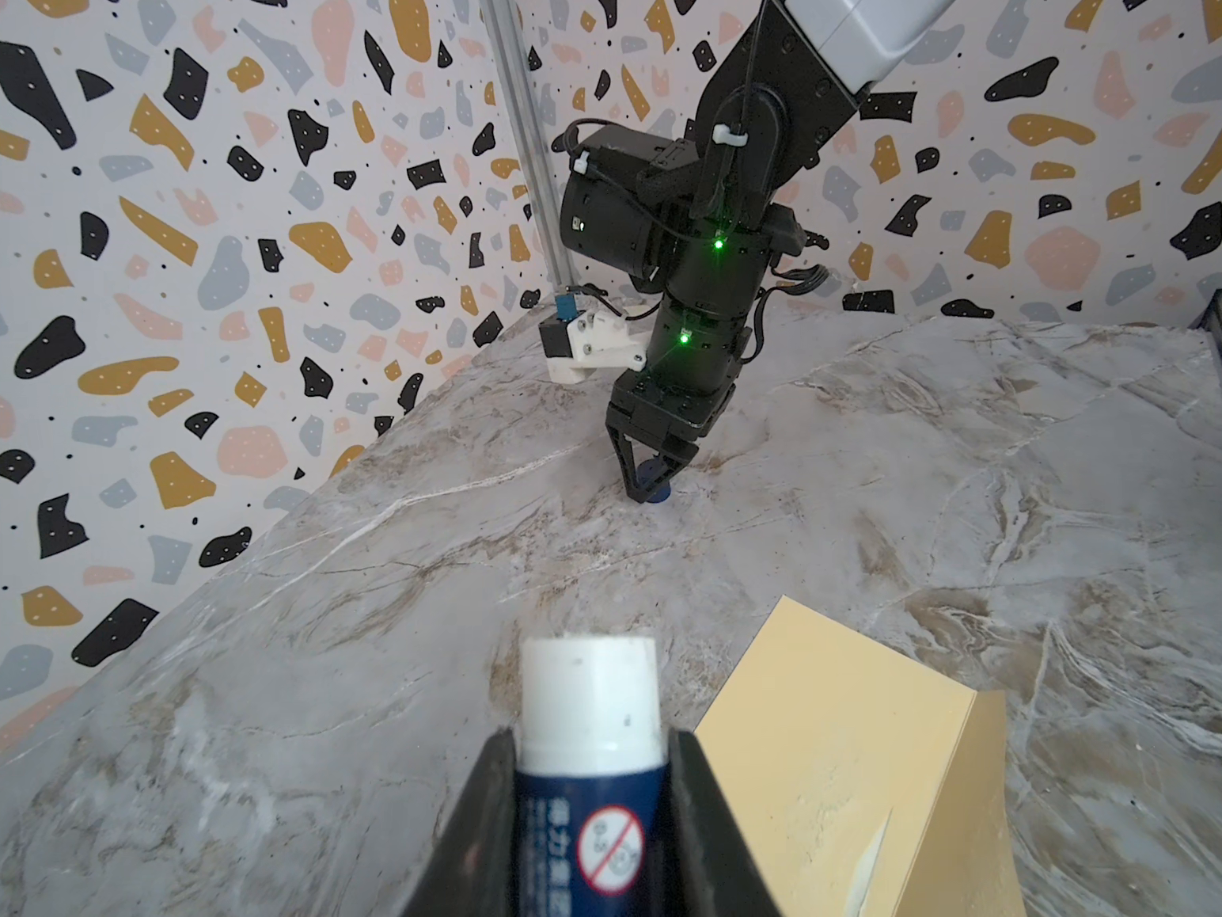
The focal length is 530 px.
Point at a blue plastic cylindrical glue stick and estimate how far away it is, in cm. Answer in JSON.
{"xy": [591, 770], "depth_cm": 7.4}
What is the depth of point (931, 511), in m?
0.373
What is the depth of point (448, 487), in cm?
50.6
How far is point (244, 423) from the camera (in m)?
0.513
